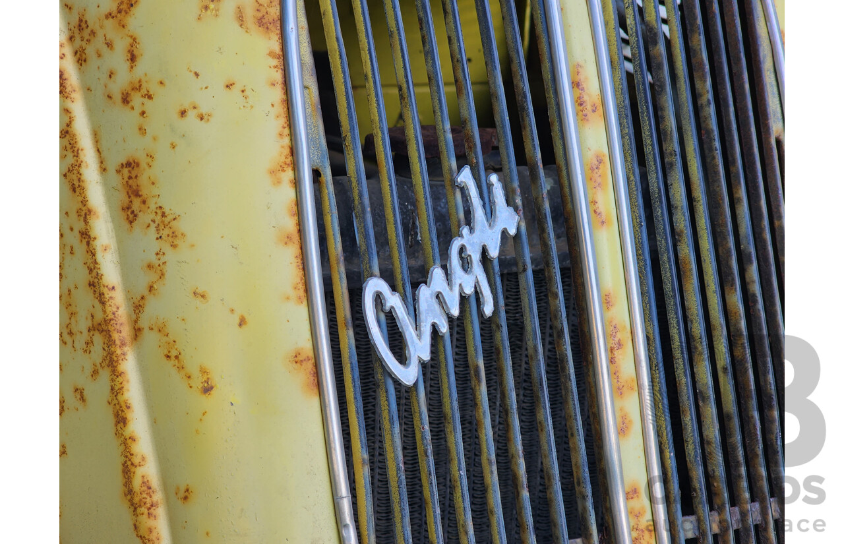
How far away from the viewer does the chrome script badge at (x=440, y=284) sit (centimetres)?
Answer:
56.3 centimetres.
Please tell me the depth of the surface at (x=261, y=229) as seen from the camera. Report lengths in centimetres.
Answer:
55.1 centimetres.
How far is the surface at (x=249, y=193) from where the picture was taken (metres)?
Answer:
0.551 metres.
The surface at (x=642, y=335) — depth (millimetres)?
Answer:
615 millimetres.
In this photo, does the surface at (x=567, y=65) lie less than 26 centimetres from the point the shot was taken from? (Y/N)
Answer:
N.
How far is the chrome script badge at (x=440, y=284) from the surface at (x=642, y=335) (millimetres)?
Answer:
141 millimetres.
